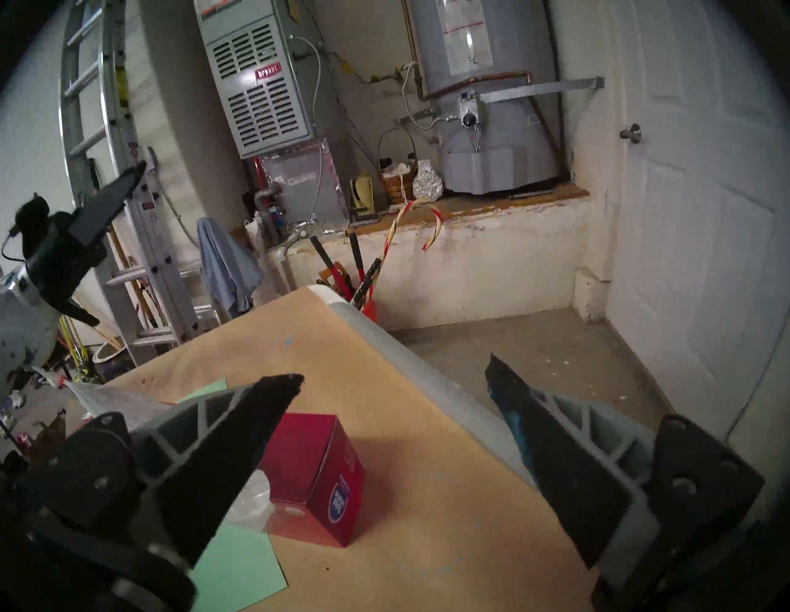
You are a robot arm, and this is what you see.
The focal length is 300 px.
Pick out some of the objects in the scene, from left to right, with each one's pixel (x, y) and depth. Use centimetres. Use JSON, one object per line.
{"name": "blue cloth", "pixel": [231, 273], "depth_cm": 119.9}
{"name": "red cardboard box", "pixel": [315, 475], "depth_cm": 16.9}
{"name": "brown wicker basket", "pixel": [392, 185], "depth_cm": 158.6}
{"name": "silver foil object", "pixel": [427, 184], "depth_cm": 156.5}
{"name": "gray water heater", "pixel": [459, 40], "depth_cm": 110.0}

